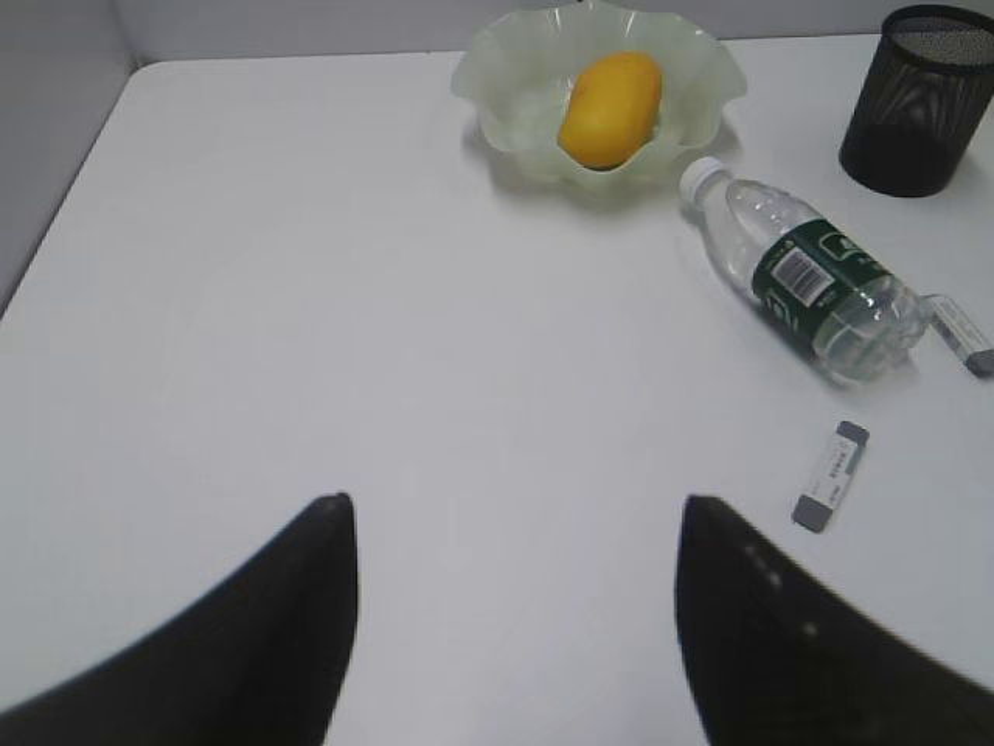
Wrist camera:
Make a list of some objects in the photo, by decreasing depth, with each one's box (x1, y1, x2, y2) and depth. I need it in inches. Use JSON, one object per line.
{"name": "translucent white bowl", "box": [452, 0, 747, 191], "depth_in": 24.2}
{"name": "orange mango", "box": [558, 51, 665, 169], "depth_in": 21.4}
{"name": "black mesh cup", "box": [840, 5, 994, 197], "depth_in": 18.9}
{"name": "small gray white stick", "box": [924, 294, 994, 378], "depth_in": 17.8}
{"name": "plastic bottle", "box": [680, 157, 929, 382], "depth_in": 17.3}
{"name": "small gray white stick", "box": [792, 421, 870, 533], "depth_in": 15.0}

